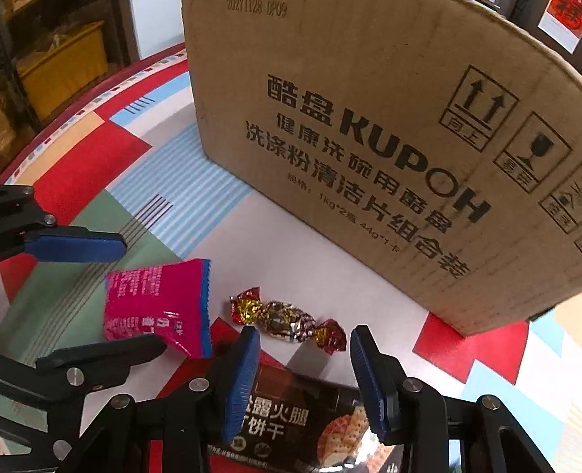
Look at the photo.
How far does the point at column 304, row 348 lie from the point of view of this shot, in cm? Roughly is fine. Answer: 14 centimeters
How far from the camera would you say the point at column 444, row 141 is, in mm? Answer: 76 millimeters
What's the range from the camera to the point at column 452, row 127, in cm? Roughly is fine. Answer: 7 centimeters
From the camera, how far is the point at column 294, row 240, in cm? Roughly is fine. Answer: 17 centimeters
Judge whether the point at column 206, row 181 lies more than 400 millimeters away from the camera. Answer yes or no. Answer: no
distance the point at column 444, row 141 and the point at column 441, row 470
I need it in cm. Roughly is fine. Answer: 9 centimeters
